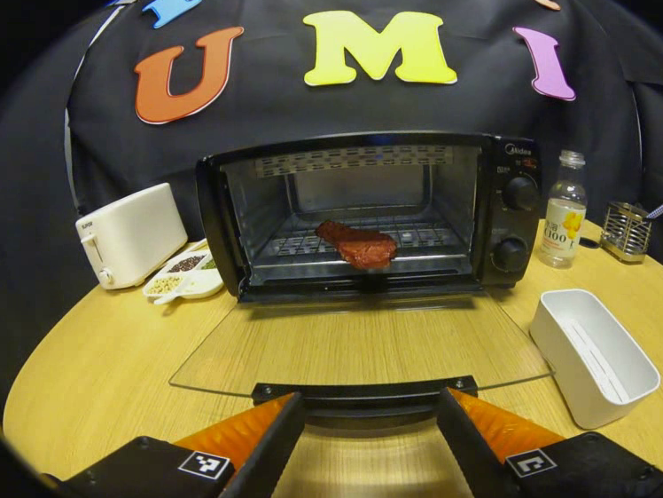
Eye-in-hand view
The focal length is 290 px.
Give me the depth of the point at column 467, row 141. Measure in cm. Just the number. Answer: 20.7
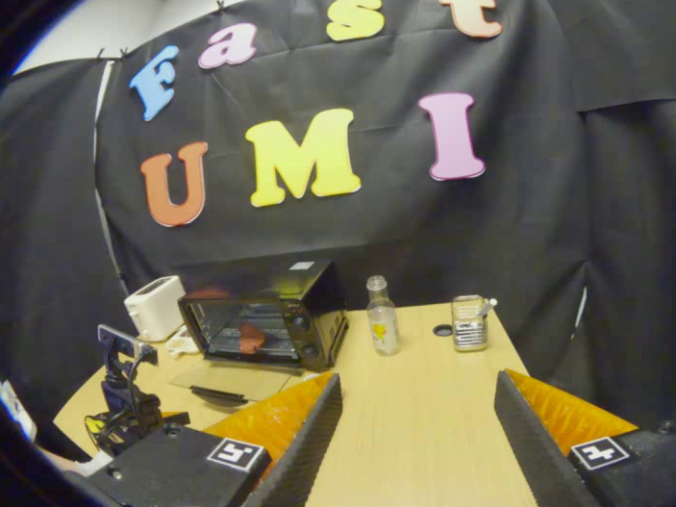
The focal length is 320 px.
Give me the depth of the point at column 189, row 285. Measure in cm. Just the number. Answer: 108.0
